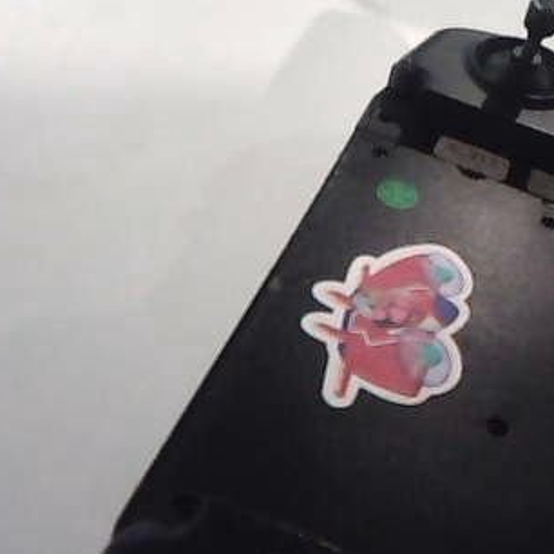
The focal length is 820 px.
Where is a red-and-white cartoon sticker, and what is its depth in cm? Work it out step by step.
Pixel: (399, 305)
Edges: (303, 327), (464, 323)
Span in the image = sqrt((464 - 303)**2 + (327 - 323)**2) = 161 px
Physical span ~ 3.5 cm
Depth = focal length * physical span / span in the image = 820 * 3.5 / 161 = 17.8 cm
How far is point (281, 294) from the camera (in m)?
0.17
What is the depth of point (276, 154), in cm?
23.7
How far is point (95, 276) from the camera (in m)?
0.19
